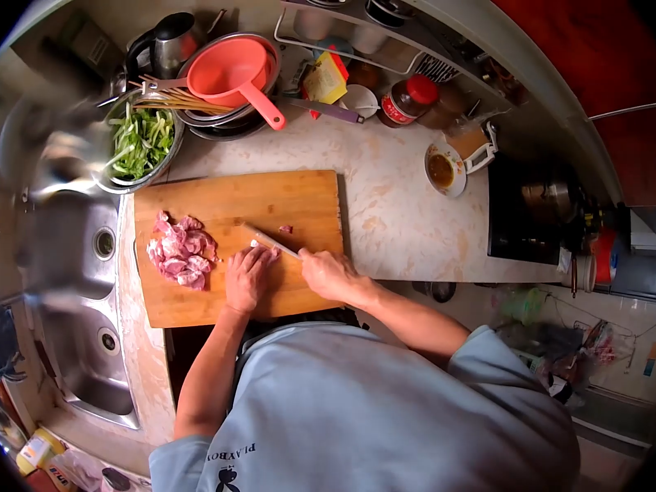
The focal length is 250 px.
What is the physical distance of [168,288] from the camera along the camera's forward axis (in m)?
0.45

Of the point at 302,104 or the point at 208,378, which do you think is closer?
the point at 208,378

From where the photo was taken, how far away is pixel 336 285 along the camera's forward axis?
15.90 inches

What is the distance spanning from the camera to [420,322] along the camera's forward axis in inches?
14.18

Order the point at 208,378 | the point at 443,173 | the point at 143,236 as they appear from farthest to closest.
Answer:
1. the point at 443,173
2. the point at 143,236
3. the point at 208,378

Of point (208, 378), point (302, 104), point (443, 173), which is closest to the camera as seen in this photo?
point (208, 378)

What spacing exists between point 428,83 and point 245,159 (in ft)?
1.47

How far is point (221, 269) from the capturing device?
0.48m

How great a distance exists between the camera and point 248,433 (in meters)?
0.20

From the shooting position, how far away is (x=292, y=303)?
20.69 inches

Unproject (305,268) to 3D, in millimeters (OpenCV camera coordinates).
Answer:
(-39, 40, 439)

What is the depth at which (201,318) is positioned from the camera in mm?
468

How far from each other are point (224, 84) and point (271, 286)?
449 millimetres

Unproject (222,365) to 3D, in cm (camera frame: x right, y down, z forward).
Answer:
(-17.6, 19.7, 35.9)

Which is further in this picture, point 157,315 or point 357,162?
point 357,162

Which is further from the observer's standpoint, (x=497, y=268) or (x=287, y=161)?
(x=497, y=268)

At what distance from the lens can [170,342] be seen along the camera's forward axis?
0.54 m

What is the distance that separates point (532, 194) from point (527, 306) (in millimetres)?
861

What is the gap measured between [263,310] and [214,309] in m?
0.11

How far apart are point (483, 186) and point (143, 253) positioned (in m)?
0.93

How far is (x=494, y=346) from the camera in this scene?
0.861 feet

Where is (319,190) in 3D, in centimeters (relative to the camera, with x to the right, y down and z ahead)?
(-1.9, -11.6, 52.2)

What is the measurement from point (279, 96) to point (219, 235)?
1.222 feet
